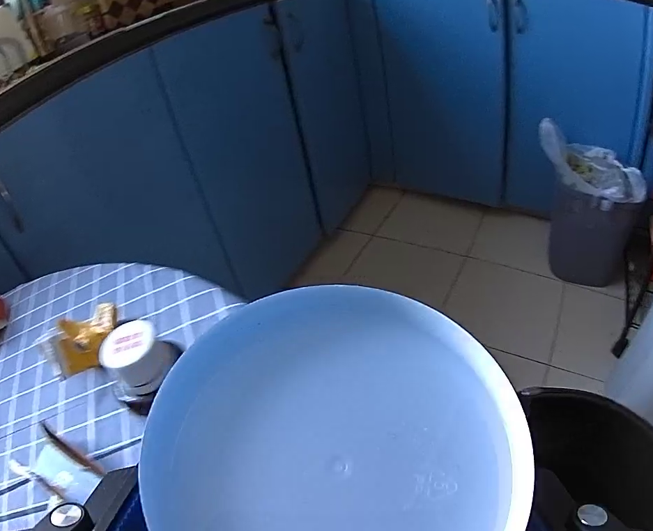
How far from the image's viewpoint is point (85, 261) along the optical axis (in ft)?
2.04

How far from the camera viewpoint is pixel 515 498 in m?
0.06

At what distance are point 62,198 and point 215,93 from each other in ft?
1.23

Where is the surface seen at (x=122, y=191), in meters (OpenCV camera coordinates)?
(-0.340, -0.133, 0.661)

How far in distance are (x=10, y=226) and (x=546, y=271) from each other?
1.23 meters

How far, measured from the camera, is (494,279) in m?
1.11

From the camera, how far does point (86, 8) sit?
34.14 inches

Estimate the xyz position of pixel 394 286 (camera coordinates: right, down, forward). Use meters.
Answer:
(0.183, 0.055, 1.145)

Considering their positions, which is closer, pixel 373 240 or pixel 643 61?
pixel 643 61

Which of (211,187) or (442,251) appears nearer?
(211,187)

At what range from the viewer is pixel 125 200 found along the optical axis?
671 millimetres

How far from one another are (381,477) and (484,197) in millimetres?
1358

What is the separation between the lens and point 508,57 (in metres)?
0.98

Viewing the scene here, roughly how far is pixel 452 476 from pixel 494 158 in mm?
1285

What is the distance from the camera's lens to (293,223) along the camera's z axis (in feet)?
3.74

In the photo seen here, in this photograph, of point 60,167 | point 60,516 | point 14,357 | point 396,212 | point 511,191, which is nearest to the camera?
point 60,516

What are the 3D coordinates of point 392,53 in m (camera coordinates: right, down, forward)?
(0.189, -0.628, 1.146)

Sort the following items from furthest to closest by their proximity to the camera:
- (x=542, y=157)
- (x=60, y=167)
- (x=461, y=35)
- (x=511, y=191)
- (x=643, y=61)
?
(x=511, y=191) > (x=542, y=157) > (x=461, y=35) > (x=643, y=61) > (x=60, y=167)

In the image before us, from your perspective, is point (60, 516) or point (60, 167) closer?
point (60, 516)

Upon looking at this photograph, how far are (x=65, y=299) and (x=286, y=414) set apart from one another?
34.9 centimetres

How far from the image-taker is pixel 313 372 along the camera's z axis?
0.08m

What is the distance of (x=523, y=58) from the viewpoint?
3.161 ft

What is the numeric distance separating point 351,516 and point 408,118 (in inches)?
52.26
